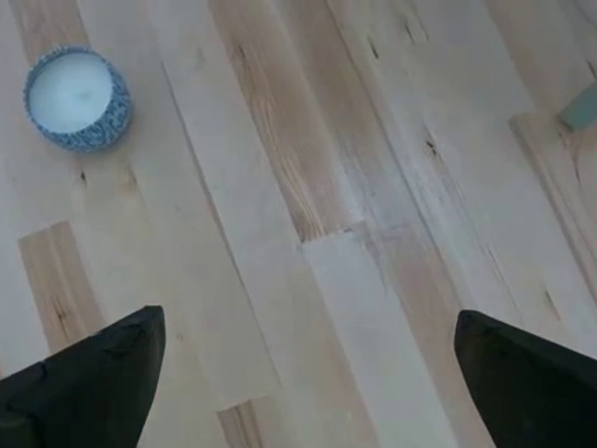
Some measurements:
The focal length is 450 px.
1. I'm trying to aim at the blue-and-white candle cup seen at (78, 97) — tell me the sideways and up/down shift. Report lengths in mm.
131 left and 47 up
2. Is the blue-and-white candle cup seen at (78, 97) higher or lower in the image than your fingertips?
higher
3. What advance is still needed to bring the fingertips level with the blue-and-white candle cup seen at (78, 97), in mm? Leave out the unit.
199
